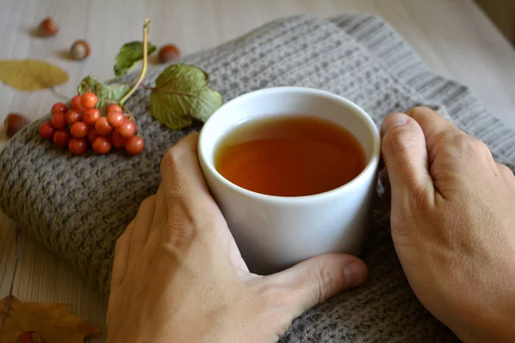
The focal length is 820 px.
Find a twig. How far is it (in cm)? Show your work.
Location: (144, 64)
Edge pixels: (123, 104), (149, 20)
Size in pixels = sqrt((149 - 123)^2 + (104 - 20)^2) = 88 px
True size ≈ 5.3 cm
Depth = focal length * true size / size in pixels = 820 * 5.3 / 88 = 49.4 cm
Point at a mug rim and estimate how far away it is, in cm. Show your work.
Location: (292, 199)
Edge pixels: (199, 146), (379, 146)
Size in pixels = 379 - 199 = 180 px
True size ≈ 8.4 cm
Depth = focal length * true size / size in pixels = 820 * 8.4 / 180 = 38.3 cm
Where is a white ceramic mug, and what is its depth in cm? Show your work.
Location: (294, 215)
Edge pixels: (275, 88), (305, 258)
Size in pixels = sqrt((305 - 275)^2 + (258 - 88)^2) = 173 px
True size ≈ 8.1 cm
Depth = focal length * true size / size in pixels = 820 * 8.1 / 173 = 38.4 cm
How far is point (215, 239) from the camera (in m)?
0.378
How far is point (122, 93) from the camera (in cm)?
48.8
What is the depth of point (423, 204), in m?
0.376
